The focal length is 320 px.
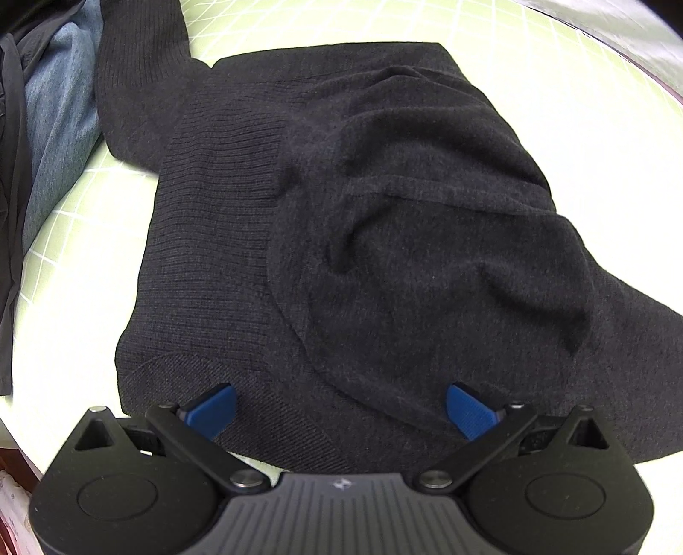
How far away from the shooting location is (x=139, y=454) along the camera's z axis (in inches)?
2.51

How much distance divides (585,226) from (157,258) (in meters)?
0.28

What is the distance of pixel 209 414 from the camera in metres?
0.11

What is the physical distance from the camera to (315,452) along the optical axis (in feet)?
0.52

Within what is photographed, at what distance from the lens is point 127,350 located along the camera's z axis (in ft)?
0.56

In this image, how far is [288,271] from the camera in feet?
0.53

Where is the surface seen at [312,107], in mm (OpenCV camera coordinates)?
(-16, -137, 184)

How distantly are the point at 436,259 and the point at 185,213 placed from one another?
14.8cm

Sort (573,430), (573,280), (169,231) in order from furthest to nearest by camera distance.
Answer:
(169,231), (573,280), (573,430)

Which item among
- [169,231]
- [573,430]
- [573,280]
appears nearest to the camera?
[573,430]

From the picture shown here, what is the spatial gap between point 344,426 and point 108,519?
126 millimetres

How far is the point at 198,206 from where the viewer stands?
17.8 centimetres

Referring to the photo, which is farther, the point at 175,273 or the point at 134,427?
the point at 175,273

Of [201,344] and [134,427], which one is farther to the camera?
[201,344]

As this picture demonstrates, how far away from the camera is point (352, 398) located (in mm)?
158

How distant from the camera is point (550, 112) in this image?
185 millimetres

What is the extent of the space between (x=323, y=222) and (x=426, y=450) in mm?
125

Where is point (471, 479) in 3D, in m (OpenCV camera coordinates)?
(0.030, 0.036, 0.062)

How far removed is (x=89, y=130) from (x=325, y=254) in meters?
0.28

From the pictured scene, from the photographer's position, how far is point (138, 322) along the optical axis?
0.17 metres

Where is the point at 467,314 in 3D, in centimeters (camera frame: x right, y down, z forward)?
(6.3, -0.1, 15.2)

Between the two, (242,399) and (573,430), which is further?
(242,399)

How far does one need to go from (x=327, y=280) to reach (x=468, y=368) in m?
0.08
